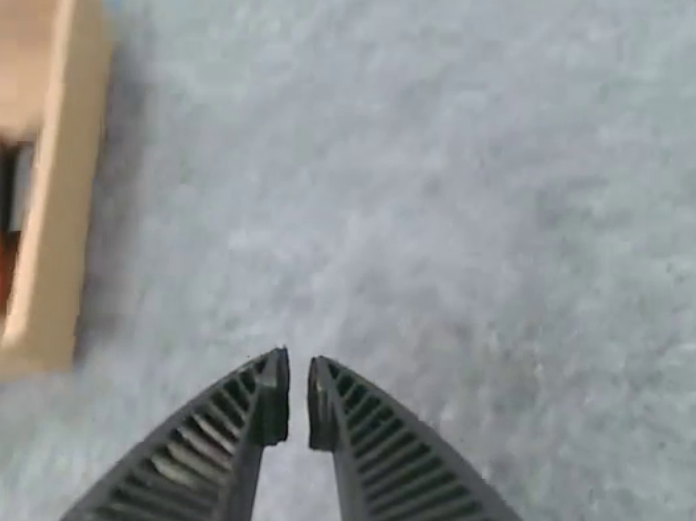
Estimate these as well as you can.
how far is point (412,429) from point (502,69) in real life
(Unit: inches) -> Approximately 8.2 inches.
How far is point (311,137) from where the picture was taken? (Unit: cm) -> It's roughly 25.4 centimeters from the lens.
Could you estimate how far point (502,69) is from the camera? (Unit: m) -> That's 0.267 meters.
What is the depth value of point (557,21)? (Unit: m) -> Its depth is about 0.278 meters.
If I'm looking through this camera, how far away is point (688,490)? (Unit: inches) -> Maybe 7.1 inches.
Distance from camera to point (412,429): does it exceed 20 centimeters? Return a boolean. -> False
